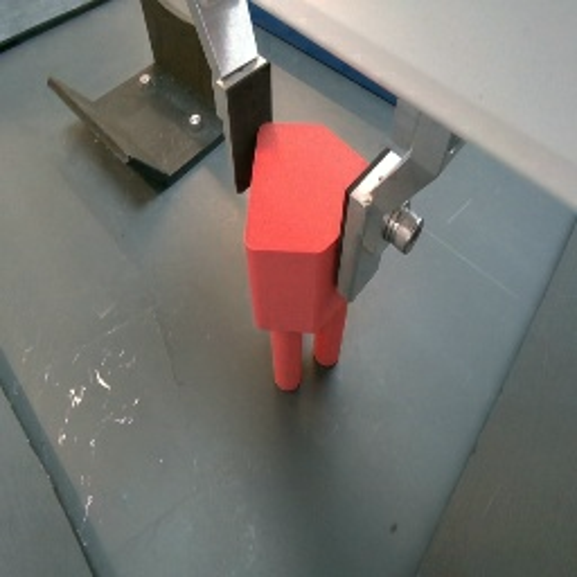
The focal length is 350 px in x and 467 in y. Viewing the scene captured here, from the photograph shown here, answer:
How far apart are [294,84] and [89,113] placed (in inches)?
7.24

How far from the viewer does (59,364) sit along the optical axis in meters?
0.213

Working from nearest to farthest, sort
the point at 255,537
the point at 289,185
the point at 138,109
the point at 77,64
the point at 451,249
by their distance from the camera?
the point at 289,185 → the point at 255,537 → the point at 451,249 → the point at 138,109 → the point at 77,64

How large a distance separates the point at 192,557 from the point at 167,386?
0.071 metres

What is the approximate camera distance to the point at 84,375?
0.688ft

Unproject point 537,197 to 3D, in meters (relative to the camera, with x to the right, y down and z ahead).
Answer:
(0.198, -0.053, 0.269)

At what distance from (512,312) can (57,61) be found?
1.508ft

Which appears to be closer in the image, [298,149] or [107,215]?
[298,149]

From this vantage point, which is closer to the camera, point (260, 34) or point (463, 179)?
point (463, 179)

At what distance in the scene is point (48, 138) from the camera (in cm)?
31.4

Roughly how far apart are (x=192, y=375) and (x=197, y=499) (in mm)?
53

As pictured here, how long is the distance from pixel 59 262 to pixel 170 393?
12.0cm

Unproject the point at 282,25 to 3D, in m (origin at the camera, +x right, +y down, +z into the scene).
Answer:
(0.001, -0.211, 0.374)

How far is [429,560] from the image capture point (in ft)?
0.518

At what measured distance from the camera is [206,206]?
271mm

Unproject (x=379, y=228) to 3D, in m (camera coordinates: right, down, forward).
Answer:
(0.032, -0.015, 0.115)

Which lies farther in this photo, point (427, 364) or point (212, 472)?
point (427, 364)

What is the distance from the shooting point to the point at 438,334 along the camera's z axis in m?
0.218

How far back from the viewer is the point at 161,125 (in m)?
0.308

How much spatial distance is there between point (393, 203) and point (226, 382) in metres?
0.134

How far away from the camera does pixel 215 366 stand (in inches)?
8.31

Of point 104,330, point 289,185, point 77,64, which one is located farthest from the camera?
point 77,64

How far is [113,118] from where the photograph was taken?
1.029 feet
